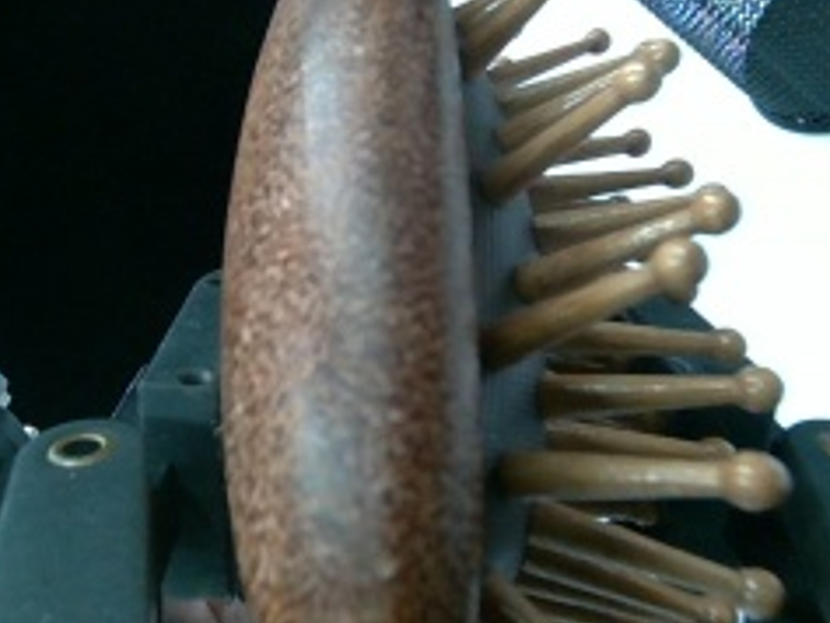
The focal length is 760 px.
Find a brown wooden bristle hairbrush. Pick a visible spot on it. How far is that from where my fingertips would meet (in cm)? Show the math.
Where the fingertips would meet: pixel (419, 316), depth ≈ 11.2 cm
Brown wooden bristle hairbrush: pixel (439, 421), depth ≈ 5.2 cm
Forward = object depth - fingertip depth = 5.2 - 11.2 = -6.0 cm
Right of the fingertips ≈ -0.3 cm
Down from the fingertips ≈ 0.4 cm
Distance = √(forward² + right² + down²) = √((-6.0)² + (-0.3)² + 0.4²) = 6.0 cm
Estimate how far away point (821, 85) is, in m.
0.218
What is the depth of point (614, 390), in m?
0.073
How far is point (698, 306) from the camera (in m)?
0.246
